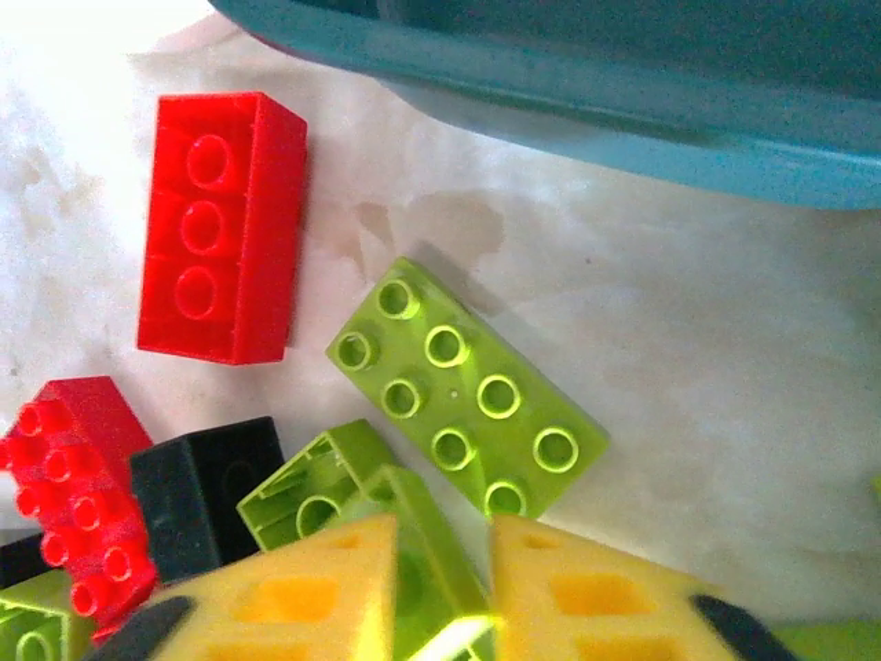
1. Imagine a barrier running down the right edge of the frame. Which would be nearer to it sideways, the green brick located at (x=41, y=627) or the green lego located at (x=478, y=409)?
The green lego.
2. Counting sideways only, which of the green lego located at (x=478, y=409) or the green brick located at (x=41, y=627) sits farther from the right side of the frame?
The green brick.
